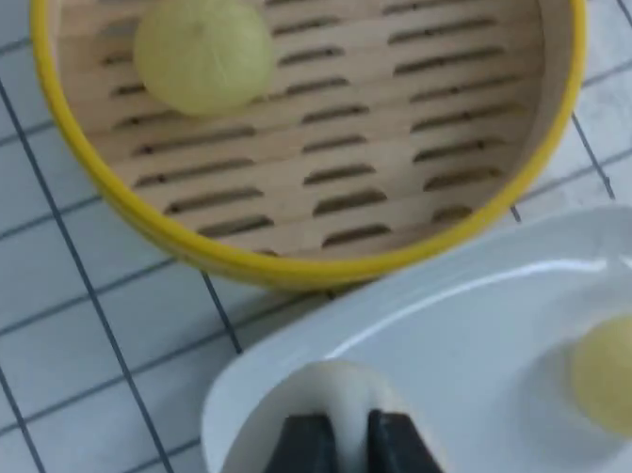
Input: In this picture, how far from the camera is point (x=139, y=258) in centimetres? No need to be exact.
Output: 38
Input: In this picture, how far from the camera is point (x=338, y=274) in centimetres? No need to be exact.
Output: 32
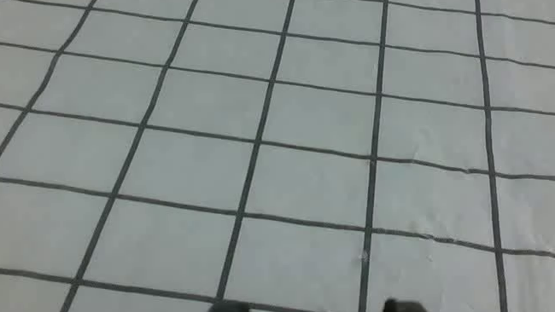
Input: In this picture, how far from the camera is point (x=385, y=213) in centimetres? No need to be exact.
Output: 29
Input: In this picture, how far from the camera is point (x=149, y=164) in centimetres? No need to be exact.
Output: 31
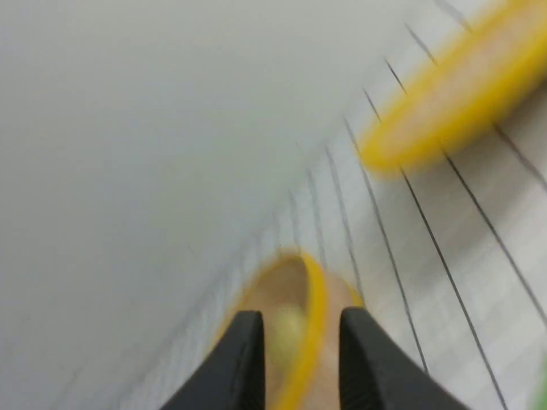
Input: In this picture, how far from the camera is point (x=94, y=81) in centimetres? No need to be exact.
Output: 75
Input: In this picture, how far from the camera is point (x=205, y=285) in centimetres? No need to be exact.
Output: 94
